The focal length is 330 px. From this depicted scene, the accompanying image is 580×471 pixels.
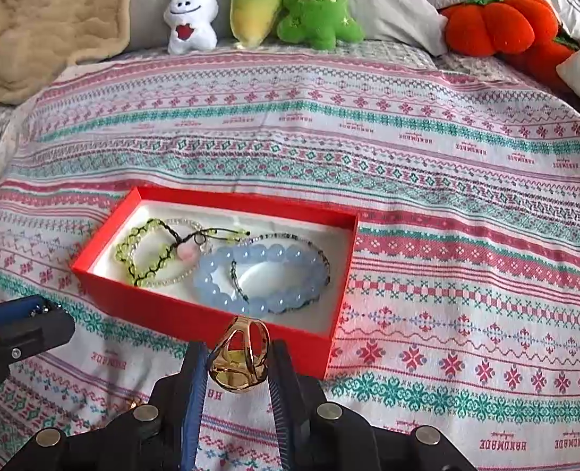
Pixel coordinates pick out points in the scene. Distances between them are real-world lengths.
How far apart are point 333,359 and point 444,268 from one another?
0.117 meters

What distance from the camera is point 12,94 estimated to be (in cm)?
65.8

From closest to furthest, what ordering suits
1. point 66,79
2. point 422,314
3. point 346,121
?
point 422,314 → point 346,121 → point 66,79

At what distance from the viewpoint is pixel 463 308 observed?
211 mm

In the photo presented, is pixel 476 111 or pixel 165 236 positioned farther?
pixel 476 111

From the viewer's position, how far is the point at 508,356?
0.608 feet

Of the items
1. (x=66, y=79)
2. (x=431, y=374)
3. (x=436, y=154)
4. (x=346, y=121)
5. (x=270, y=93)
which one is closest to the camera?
(x=431, y=374)

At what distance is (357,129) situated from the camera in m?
0.366

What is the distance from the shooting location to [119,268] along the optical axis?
0.691 feet

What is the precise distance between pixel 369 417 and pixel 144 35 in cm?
88.9

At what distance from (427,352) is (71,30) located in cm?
104.8

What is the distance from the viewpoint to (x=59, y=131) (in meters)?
0.458

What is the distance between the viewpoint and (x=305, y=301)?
18.6cm

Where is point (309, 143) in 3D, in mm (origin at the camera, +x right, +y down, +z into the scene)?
(23, -101, 347)

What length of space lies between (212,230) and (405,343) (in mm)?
156

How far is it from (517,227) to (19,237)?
51.0 cm

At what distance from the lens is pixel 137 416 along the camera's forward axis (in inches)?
2.53

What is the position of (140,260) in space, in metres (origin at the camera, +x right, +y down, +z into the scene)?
(-0.107, 0.017, 0.218)

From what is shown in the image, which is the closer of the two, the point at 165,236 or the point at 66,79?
the point at 165,236

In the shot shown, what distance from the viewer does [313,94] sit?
0.393 m

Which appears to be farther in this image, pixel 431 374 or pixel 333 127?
pixel 333 127

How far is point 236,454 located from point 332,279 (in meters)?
0.120

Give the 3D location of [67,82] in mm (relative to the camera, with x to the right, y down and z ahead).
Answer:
(-447, -340, 513)
